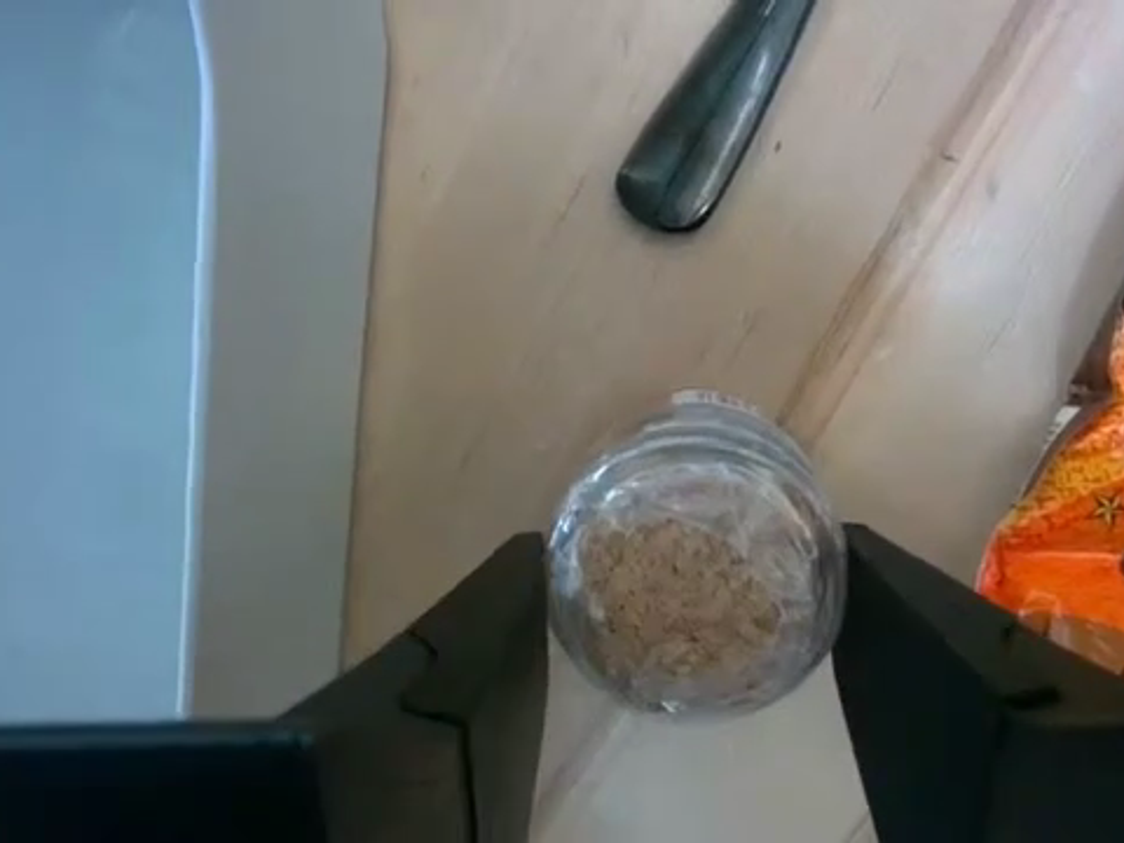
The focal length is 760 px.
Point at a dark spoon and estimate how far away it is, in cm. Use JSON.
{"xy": [713, 115], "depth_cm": 13.5}
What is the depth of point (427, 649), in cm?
7.0
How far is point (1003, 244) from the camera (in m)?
0.13
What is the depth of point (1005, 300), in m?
0.13
